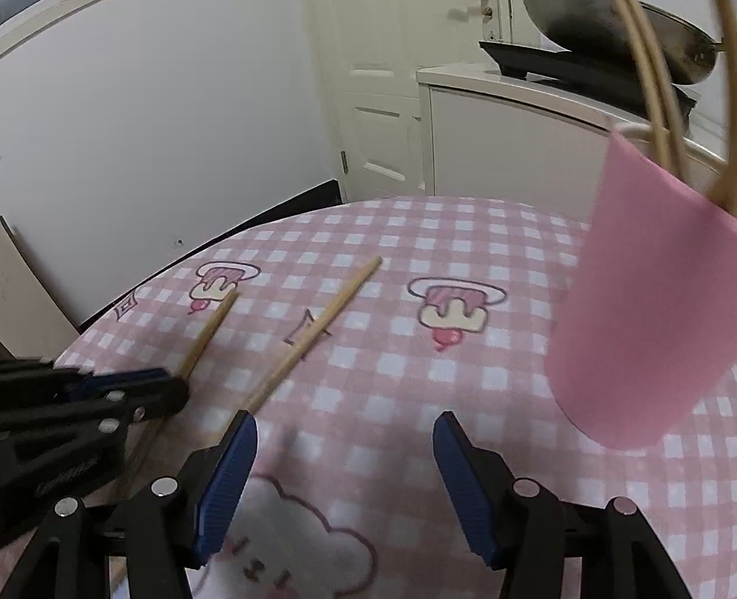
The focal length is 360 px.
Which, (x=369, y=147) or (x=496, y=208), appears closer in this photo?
(x=496, y=208)

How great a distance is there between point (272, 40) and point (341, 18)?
299 mm

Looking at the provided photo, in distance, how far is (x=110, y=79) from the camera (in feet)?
2.730

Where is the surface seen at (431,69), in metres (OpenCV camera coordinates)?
(0.093, -0.323, 0.424)

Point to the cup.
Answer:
[664, 309]

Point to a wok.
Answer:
(618, 25)

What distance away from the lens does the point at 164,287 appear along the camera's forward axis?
231mm

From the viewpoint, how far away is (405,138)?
47.06 inches

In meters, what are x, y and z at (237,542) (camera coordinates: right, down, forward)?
(-0.049, 0.092, 0.107)

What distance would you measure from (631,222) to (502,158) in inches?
14.28

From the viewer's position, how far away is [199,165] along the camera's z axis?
1.243 m

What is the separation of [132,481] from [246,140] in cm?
145.4

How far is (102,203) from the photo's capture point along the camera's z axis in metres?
1.045

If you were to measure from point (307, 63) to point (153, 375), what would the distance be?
1537mm

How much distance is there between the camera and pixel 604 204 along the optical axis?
0.093 metres

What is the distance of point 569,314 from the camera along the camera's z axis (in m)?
0.129

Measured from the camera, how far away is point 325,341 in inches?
7.00

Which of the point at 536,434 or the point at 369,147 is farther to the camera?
the point at 369,147

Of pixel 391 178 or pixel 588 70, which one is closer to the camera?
pixel 588 70
